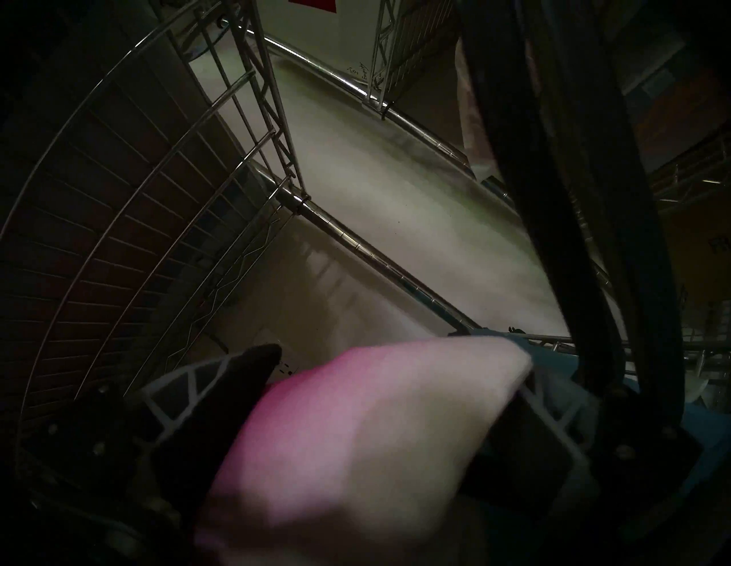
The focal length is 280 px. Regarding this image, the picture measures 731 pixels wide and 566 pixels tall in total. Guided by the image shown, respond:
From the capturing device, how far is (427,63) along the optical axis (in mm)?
468

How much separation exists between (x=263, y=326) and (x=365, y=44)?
0.474 metres

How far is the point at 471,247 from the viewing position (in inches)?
20.70

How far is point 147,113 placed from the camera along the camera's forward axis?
0.145 meters

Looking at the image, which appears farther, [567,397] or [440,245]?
[440,245]

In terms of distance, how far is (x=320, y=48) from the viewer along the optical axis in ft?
1.366

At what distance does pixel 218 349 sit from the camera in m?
0.457

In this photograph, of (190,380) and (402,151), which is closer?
(190,380)

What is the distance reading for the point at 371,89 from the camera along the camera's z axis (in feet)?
1.341

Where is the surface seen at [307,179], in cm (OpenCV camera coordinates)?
(-10.2, -18.9, 52.3)

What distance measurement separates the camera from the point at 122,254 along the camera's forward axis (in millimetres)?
196

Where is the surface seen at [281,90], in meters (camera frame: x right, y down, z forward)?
(-0.166, -0.391, 0.541)

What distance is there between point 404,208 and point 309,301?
0.817ft

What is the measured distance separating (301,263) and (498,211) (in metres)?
0.399

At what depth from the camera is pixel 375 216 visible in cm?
52.2

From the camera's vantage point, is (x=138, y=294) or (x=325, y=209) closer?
(x=138, y=294)

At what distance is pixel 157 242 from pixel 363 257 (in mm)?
254

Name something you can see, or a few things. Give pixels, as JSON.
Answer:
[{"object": "pink-to-white pillow", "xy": [355, 435]}]
